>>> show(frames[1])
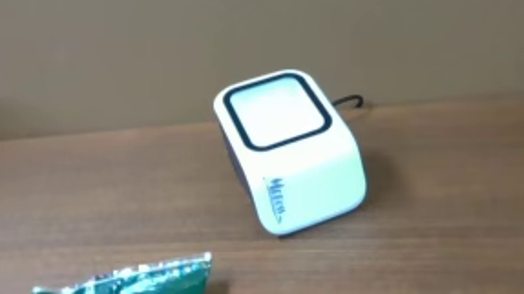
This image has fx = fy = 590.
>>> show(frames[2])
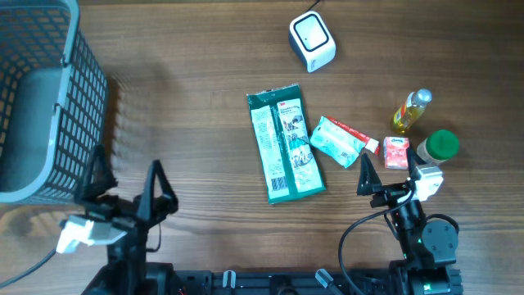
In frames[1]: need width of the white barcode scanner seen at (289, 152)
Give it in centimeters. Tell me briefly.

The white barcode scanner seen at (289, 152) is roughly 9.2 cm across.

